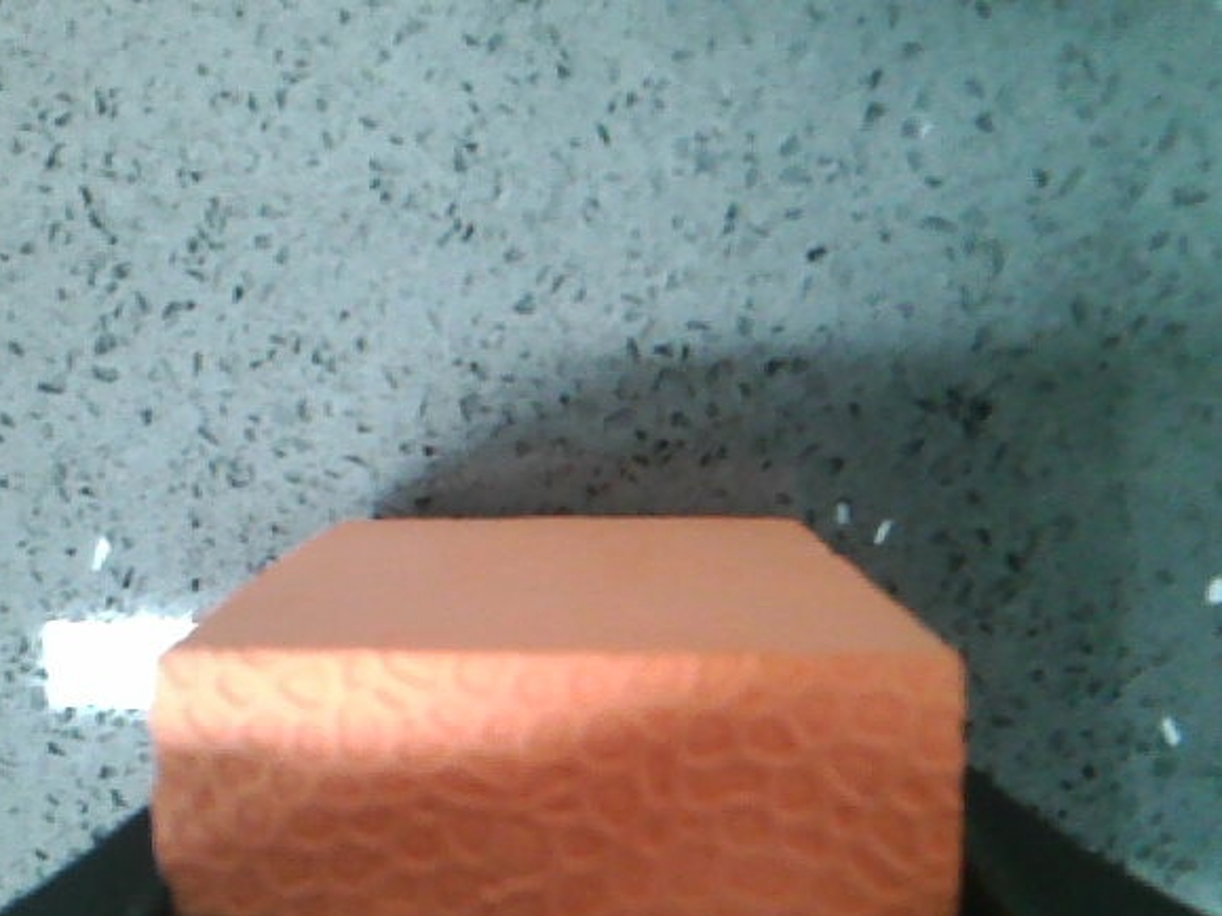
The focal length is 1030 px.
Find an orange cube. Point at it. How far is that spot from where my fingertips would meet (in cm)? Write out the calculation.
Where the fingertips would meet: pixel (567, 764), depth: about 11.7 cm
Orange cube: pixel (564, 771), depth: about 7.4 cm
Ahead = object depth - fingertip depth = 7.4 - 11.7 = -4.3 cm
Right of the fingertips: about 0.0 cm
Down from the fingertips: about -1.1 cm
Total distance = sqrt(ahead^2 + right^2 + down^2) = sqrt((-4.3)^2 + 0.0^2 + (-1.1)^2) = 4.4 cm
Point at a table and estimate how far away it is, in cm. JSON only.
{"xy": [406, 254], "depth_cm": 13.5}
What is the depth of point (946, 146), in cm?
12.8
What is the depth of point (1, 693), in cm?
14.8
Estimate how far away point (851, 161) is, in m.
0.13
